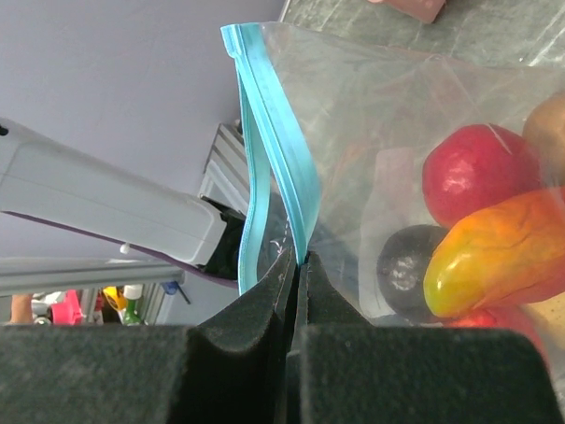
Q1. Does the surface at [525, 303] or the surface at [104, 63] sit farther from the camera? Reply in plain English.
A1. I think the surface at [104, 63].

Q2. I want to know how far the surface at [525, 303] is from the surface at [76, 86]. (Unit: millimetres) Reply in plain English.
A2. Just about 582 mm.

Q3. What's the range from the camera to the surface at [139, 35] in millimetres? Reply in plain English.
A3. Depth: 561 mm.

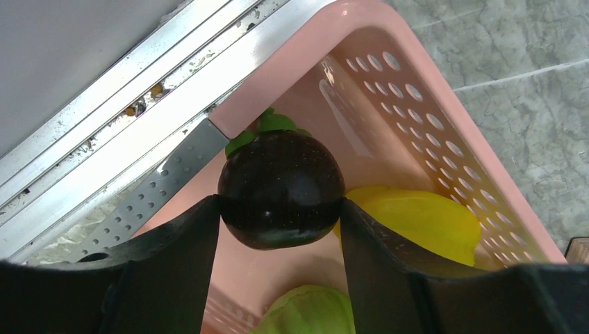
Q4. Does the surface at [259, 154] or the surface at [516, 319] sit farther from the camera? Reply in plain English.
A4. I think the surface at [259, 154].

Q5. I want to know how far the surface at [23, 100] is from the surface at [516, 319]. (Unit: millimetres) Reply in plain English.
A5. Just about 248 mm.

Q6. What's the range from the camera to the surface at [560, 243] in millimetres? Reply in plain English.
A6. Depth: 228 mm.

